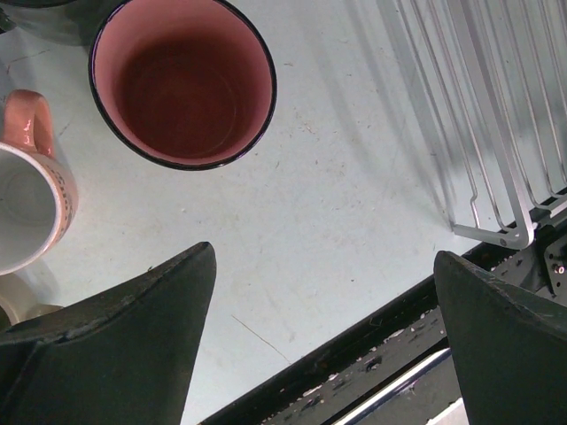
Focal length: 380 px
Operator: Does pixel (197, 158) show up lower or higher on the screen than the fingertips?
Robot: higher
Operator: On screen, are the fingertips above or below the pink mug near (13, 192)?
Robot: below
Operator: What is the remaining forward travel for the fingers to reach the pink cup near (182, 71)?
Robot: 184 millimetres
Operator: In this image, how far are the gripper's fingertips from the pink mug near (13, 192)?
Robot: 236 millimetres
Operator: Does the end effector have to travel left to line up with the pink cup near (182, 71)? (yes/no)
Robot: yes
